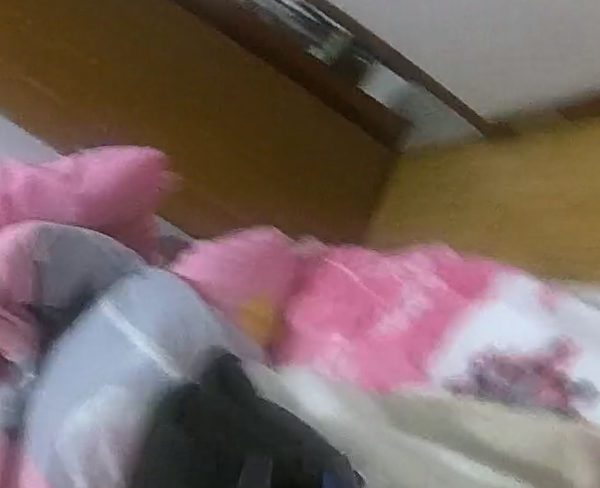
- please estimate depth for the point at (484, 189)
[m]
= 1.81
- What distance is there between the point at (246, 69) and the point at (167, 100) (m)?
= 0.35
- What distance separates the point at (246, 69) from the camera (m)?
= 2.42
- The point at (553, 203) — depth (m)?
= 1.46
